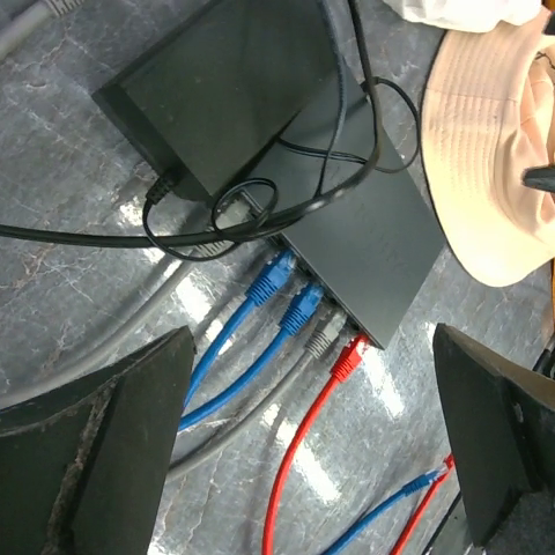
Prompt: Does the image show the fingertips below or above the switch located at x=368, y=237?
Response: below

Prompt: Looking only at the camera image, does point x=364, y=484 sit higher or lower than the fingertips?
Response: lower

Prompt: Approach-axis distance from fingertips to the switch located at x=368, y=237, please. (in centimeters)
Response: 12

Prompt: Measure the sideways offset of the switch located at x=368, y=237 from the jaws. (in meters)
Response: 0.03 to the right

